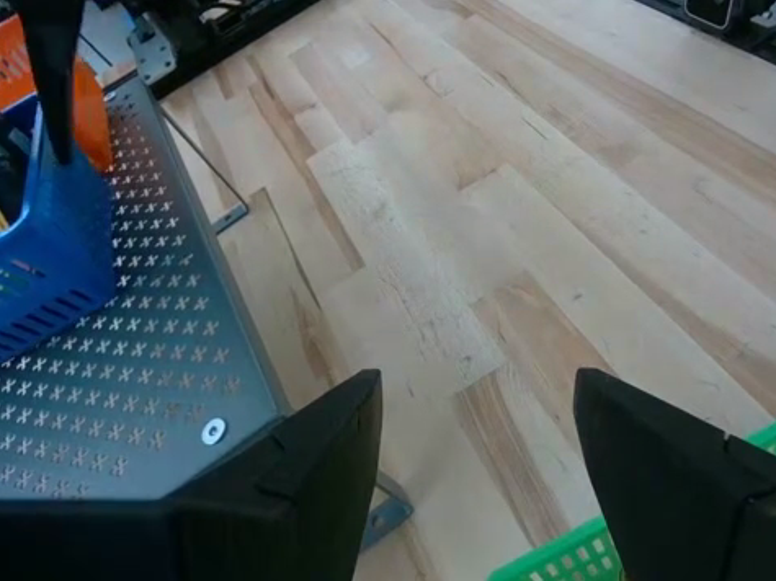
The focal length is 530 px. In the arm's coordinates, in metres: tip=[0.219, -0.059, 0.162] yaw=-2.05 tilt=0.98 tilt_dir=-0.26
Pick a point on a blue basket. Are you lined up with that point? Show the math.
Blue basket: pixel (15, 291)
Where the gripper would land if lowered straight down: (574, 538)
Offset right in the picture ≈ -0.187 m
Offset up in the picture ≈ 0.071 m
Picture right, in the arm's axes = (cos(yaw), sin(yaw)) = (cos(-2.05), sin(-2.05)) = (-0.461, -0.887)
Picture up, in the arm's axes = (-sin(yaw), cos(yaw)) = (0.887, -0.461)
Move = offset right × picture right + offset up × picture up = -0.187 × (-0.461, -0.887) + 0.071 × (0.887, -0.461) = (0.149, 0.133) m
New position = tip + move = (0.219, -0.059) + (0.149, 0.133) = (0.368, 0.074) m
Length of the move = √(0.149² + 0.133²) = 0.200 m
Lined up (within 0.02 m)? 0.200 ≥ 0.02, so no
